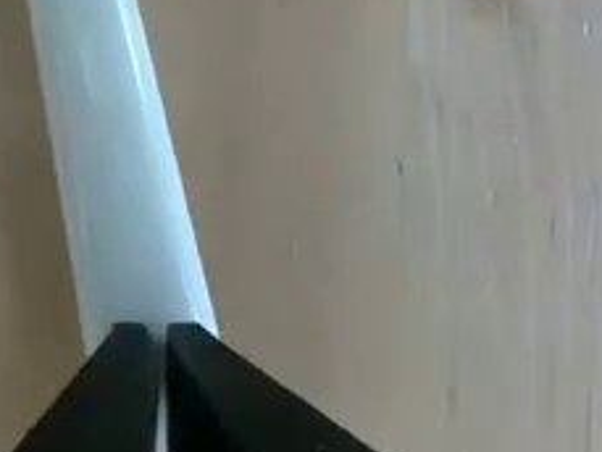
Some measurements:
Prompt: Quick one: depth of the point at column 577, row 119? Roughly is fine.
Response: Relative to the camera, the point at column 577, row 119 sits at a depth of 0.14 metres.

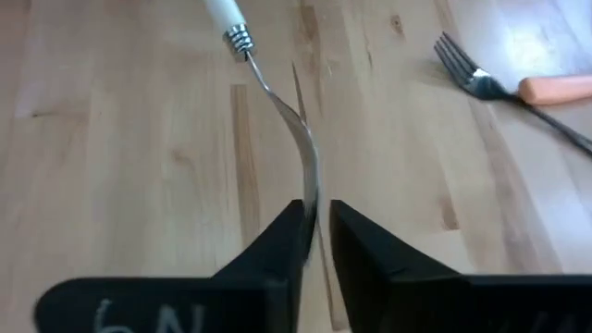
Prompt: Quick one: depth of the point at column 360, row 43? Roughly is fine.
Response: Relative to the camera, the point at column 360, row 43 sits at a depth of 0.22 metres.

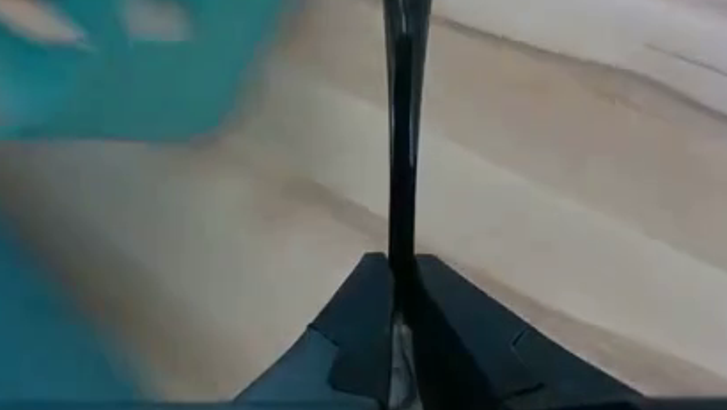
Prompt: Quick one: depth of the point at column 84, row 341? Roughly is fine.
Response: Relative to the camera, the point at column 84, row 341 sits at a depth of 0.30 metres.

